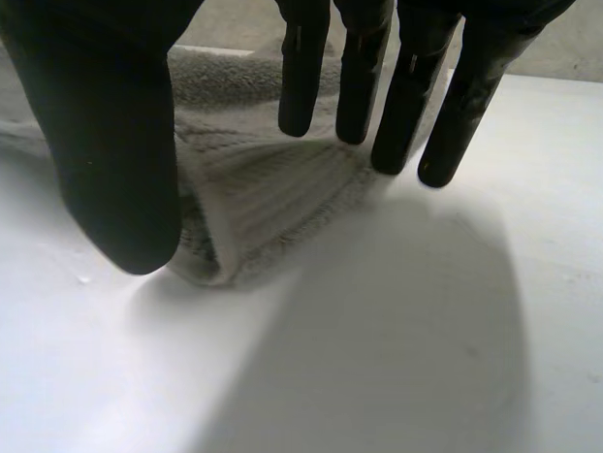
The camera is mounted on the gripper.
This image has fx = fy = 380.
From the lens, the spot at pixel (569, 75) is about 55.0 centimeters away.
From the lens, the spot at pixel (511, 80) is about 55.8 centimeters away.
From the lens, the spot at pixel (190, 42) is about 74.2 centimeters away.
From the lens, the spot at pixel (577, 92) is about 51.9 centimeters away.
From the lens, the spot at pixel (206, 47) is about 73.4 centimeters away.
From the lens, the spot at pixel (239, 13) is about 68.2 centimeters away.
